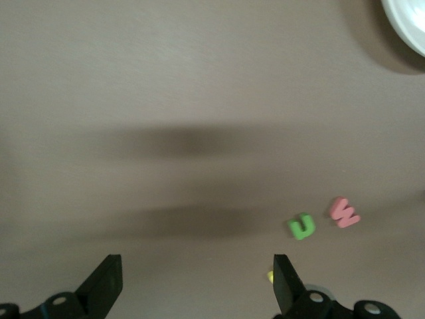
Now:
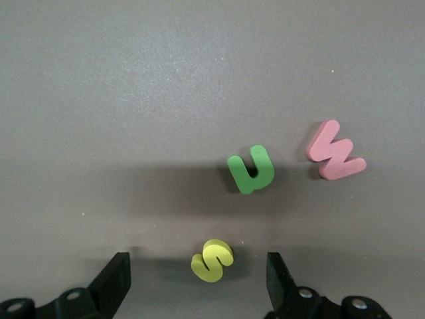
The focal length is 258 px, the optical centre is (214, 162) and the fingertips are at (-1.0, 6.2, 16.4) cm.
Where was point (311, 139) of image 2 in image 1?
[332, 207]
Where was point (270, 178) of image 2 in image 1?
[312, 231]
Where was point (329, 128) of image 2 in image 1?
[342, 202]
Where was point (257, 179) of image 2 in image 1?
[305, 232]
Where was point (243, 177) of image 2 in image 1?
[298, 231]
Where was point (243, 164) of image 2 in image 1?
[299, 225]
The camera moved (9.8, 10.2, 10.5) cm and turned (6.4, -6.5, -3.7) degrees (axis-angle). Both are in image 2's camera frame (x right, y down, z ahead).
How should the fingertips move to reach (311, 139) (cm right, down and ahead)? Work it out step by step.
In image 1: (332, 207)
Lens distortion: small
Corrected for the turn = (332, 207) rotated by (-6.4, 6.5, 3.7) degrees = (369, 251)
Parallax in y = 251 - 139 = 112 px
Pixels from centre = 251 - 162 = 89 px
Depth = (focal length * move down - pixels from centre * move ahead) / parallax = (258 * 10.2 - 89 * 10.5) / 112 = (2631.6 - 934.5) / 112 = 1697.1 / 112 = 15.2 cm
Right of the camera = (x - centre x) * depth / focal length = (311 - 214) * 15.2 / 258 = 5.7 cm
Down from the camera = (y - centre y) * depth / focal length = (139 - 162) * 15.2 / 258 = -1.4 cm
Offset = (right, down, depth) - fingertips = (5.7, -1.4, 15.2) - (-1.0, 6.2, 16.4) = (6.7, -7.6, -1.2) cm
Would the fingertips close on that exact spot? no
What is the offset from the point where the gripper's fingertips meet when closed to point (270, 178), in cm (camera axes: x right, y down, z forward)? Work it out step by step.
In image 1: (312, 231)
Lens distortion: small
Corrected for the turn = (312, 231) rotated by (-6.4, 6.5, 3.7) degrees = (346, 275)
Parallax in y = 275 - 178 = 97 px
Pixels from centre = 275 - 162 = 113 px
Depth = (focal length * move down - pixels from centre * move ahead) / parallax = (258 * 10.2 - 113 * 10.5) / 97 = (2631.6 - 1186.5) / 97 = 1445.1 / 97 = 14.9 cm
Right of the camera = (x - centre x) * depth / focal length = (270 - 214) * 14.9 / 258 = 3.2 cm
Down from the camera = (y - centre y) * depth / focal length = (178 - 162) * 14.9 / 258 = 0.9 cm
Offset = (right, down, depth) - fingertips = (3.2, 0.9, 14.9) - (-1.0, 6.2, 16.4) = (4.2, -5.3, -1.5) cm
Would the fingertips close on that exact spot? no
